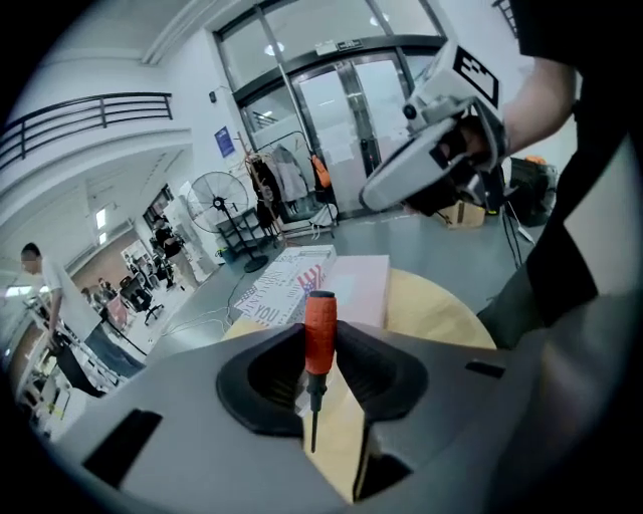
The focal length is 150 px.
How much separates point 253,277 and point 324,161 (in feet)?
6.64

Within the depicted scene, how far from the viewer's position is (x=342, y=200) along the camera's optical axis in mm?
2440

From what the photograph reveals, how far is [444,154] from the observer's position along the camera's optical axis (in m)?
0.08

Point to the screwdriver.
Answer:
(319,324)

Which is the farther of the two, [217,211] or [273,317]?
[217,211]

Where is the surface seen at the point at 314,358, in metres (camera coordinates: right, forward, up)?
(-0.003, 0.097, -0.078)

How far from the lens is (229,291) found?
185.4 centimetres

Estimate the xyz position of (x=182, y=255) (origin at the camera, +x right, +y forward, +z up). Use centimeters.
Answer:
(-285.5, 251.6, -6.6)

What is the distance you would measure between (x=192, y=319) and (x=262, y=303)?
217.9 cm

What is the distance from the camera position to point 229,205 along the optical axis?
2434mm

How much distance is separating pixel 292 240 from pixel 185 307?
2.17 m

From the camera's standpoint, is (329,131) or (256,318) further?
(329,131)

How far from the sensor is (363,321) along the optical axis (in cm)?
23.8

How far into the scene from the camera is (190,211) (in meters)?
2.31

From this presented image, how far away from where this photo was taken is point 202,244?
2579 millimetres

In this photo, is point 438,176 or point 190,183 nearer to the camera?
point 438,176

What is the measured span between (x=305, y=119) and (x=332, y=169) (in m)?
0.87

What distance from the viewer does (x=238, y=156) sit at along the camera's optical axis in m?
1.99
